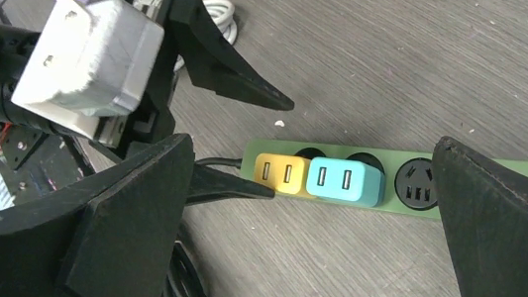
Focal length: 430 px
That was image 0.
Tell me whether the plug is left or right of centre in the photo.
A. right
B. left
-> A
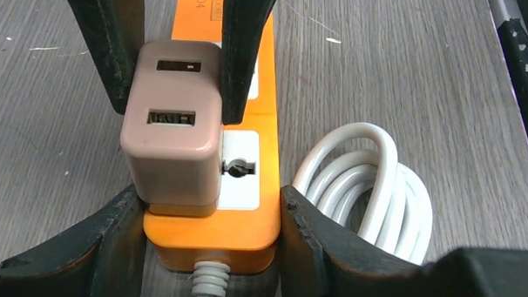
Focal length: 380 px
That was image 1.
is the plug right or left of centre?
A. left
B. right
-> A
